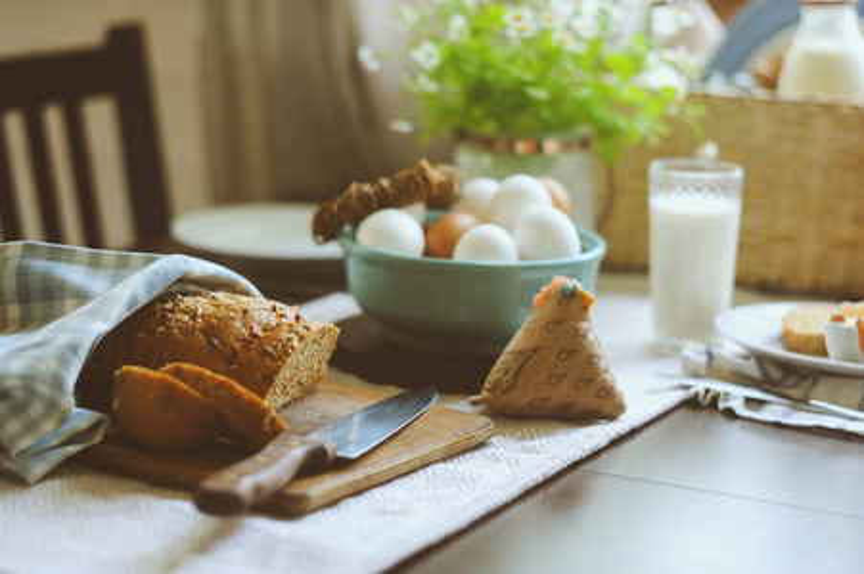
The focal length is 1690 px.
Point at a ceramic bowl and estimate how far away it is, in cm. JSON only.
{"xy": [456, 293], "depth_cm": 125.4}
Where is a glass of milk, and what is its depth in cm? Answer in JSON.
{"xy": [692, 245], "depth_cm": 138.7}
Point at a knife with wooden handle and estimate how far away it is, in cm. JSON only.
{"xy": [309, 452], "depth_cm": 101.3}
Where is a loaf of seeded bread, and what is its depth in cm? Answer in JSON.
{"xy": [215, 345], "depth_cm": 113.1}
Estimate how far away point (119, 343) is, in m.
1.146
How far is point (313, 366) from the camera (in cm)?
117.5
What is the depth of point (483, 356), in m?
1.292
